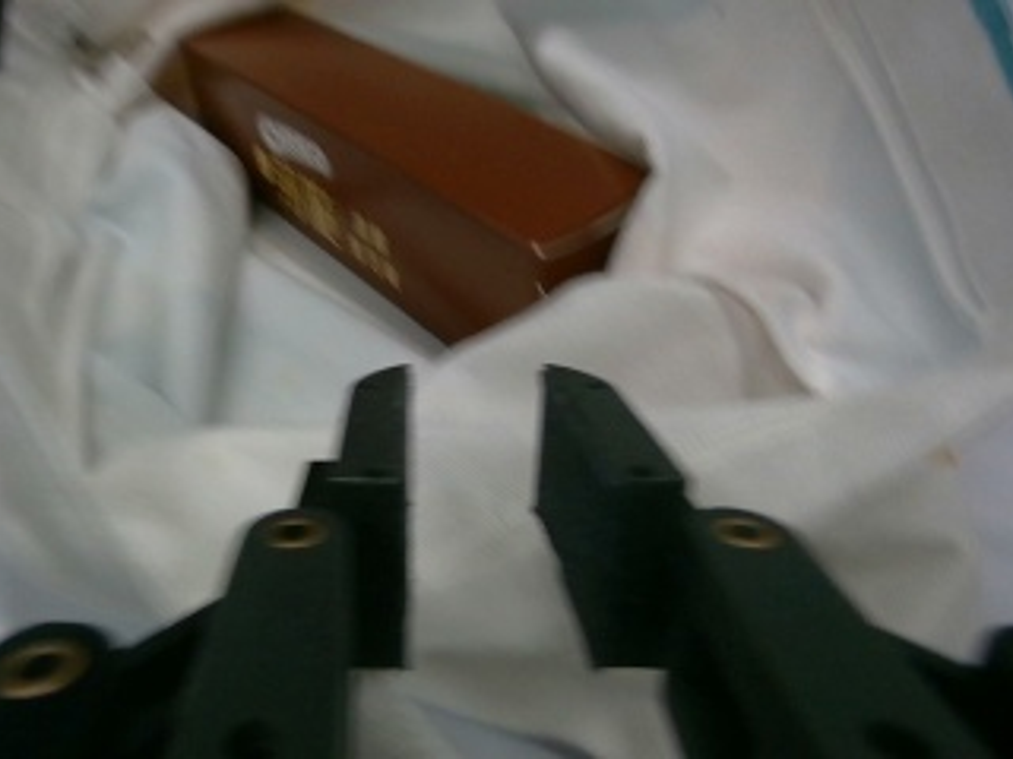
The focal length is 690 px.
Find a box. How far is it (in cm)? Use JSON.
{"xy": [466, 203], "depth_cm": 17.2}
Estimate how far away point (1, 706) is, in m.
0.052
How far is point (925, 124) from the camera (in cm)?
15.2
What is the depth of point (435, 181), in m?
0.179
